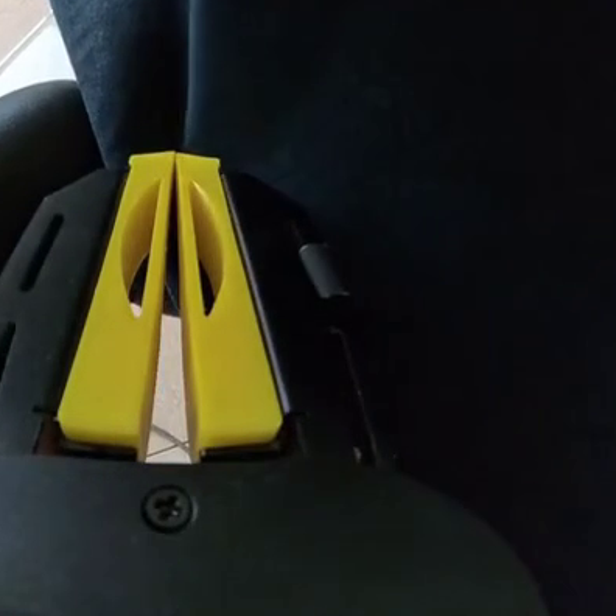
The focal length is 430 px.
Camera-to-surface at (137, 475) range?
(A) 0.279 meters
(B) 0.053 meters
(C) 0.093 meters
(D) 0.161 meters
B
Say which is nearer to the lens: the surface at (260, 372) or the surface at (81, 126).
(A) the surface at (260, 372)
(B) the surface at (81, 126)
A
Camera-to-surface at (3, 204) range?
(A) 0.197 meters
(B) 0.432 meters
A
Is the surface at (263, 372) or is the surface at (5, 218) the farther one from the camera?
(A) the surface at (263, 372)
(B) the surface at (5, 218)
B
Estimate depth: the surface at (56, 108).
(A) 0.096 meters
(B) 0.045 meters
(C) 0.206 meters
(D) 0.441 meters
C
